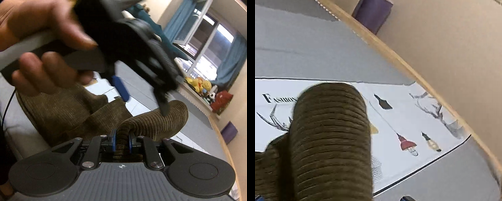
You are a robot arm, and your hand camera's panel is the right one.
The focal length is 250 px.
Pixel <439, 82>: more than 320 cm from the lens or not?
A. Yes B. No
B.
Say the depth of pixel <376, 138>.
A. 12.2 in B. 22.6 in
B.
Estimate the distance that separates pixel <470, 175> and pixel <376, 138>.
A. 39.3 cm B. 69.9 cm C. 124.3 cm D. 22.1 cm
A.
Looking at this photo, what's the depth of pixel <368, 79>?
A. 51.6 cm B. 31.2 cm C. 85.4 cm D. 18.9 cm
C.
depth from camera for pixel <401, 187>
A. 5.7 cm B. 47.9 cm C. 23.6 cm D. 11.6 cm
B.
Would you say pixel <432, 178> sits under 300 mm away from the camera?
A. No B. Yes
A.
